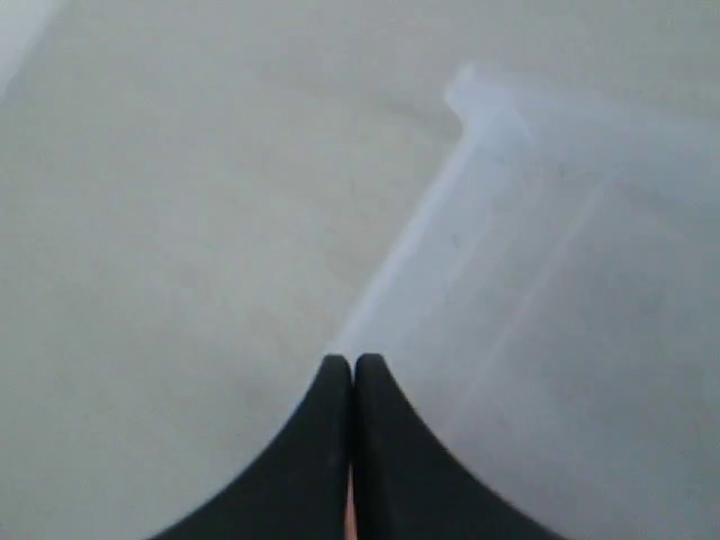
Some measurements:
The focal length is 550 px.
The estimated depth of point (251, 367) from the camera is 33 cm.
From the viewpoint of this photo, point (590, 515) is 22 cm away.
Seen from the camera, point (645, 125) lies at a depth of 26 cm.
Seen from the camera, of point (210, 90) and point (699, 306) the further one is point (210, 90).
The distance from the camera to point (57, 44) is 54 cm.
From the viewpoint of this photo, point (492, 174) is 28 cm away.
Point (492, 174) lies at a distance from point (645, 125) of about 7 cm.
